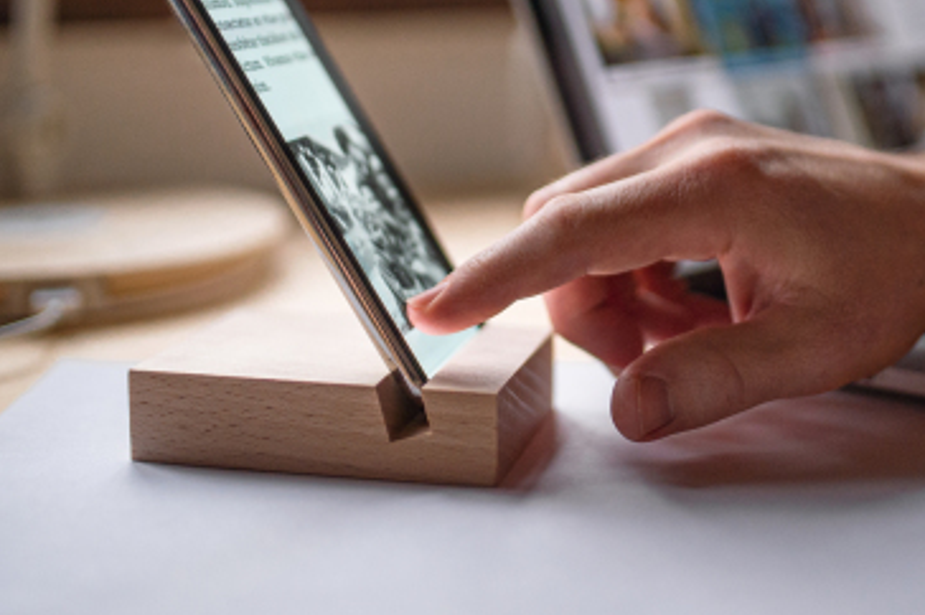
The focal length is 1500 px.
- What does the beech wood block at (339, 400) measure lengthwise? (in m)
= 0.105
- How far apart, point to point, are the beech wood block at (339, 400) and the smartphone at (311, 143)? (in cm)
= 6.8
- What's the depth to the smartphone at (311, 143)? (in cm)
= 39.1
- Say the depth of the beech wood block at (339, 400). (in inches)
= 14.5
